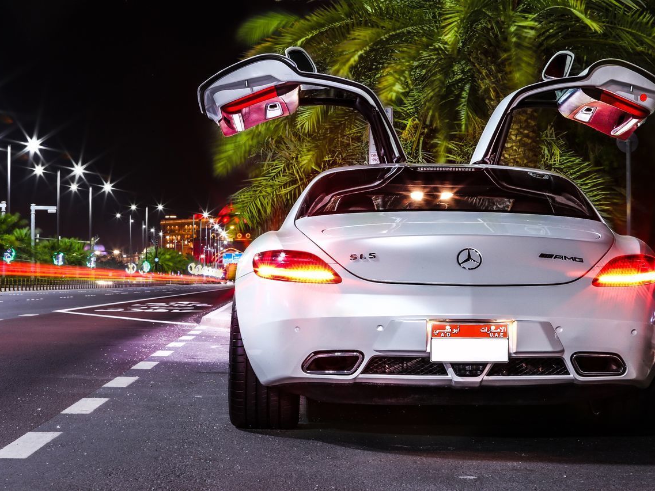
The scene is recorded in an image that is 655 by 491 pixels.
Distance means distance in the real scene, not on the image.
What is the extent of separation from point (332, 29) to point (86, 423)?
867 cm

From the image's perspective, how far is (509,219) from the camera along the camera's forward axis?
451cm

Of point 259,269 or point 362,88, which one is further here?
point 362,88

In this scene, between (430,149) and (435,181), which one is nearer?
(435,181)

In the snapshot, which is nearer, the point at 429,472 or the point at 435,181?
the point at 429,472

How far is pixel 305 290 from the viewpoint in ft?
13.9

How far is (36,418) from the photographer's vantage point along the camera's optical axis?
5540 mm

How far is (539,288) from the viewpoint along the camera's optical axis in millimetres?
4192

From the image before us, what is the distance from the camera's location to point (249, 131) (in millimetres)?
13666

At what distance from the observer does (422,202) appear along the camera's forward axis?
221 inches

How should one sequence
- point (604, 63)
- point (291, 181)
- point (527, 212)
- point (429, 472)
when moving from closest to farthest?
point (429, 472), point (527, 212), point (604, 63), point (291, 181)

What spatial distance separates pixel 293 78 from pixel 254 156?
469 inches

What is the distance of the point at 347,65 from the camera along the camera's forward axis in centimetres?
1081

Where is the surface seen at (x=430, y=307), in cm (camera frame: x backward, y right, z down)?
(-411, 48, 29)

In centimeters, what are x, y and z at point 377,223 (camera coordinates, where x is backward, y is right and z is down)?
(-443, 25, -11)

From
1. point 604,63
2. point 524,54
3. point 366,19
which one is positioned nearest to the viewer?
point 604,63

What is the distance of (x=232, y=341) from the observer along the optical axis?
469 cm

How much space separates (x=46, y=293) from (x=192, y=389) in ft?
141

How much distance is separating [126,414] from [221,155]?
8790mm

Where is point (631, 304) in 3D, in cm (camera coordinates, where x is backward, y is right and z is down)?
(-426, 147, 29)

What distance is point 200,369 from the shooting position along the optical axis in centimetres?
857

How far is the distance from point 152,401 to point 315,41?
7840 mm

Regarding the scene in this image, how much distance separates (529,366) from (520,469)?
479 mm
